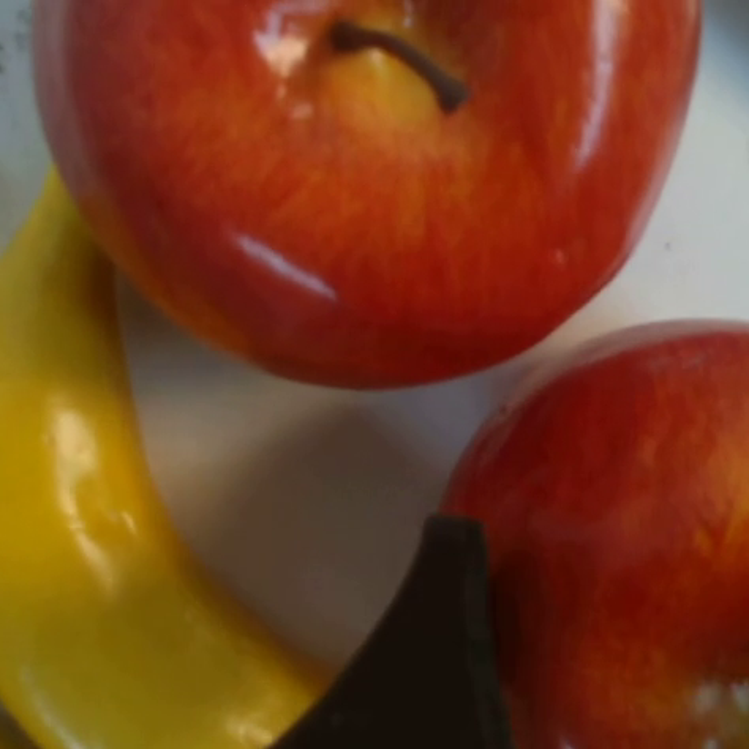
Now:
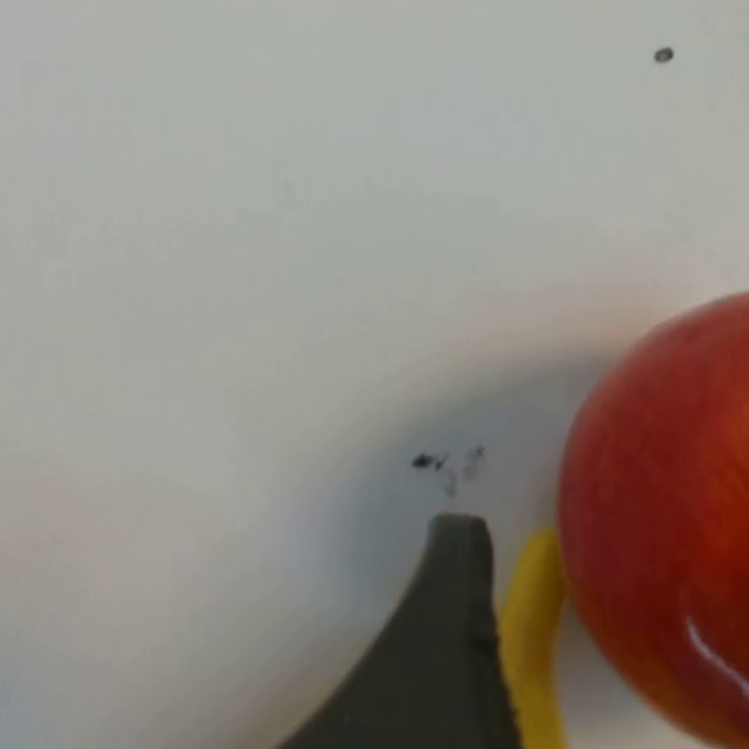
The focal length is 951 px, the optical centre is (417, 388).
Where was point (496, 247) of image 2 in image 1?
out of view
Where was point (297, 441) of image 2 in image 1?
out of view
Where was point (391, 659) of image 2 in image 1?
on the gripper
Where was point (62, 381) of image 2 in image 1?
out of view
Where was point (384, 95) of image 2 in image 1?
out of view
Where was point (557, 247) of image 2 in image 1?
out of view
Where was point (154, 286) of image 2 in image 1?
out of view
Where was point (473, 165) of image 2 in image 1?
out of view
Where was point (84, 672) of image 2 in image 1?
out of view
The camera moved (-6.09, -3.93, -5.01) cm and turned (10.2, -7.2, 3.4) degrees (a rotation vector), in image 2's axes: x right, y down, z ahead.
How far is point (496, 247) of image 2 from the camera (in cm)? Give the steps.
Match in image 1: out of view, so can't triangulate
Depth ~ 21.8 cm
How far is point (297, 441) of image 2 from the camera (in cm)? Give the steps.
Match in image 1: out of view, so can't triangulate
Depth ~ 22.2 cm
